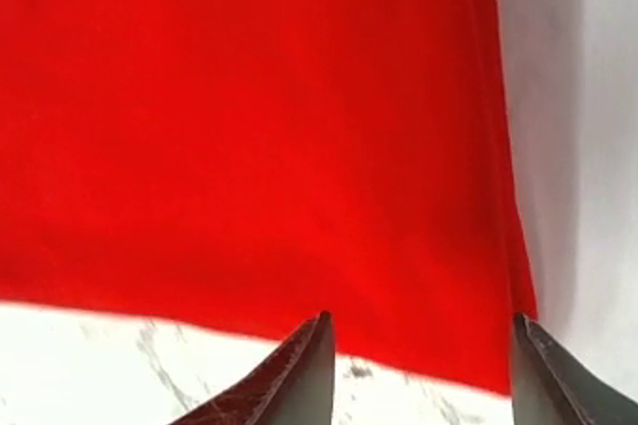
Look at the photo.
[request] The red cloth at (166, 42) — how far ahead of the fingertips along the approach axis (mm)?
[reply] Approximately 80 mm.
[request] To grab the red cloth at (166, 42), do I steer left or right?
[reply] Hmm, left.
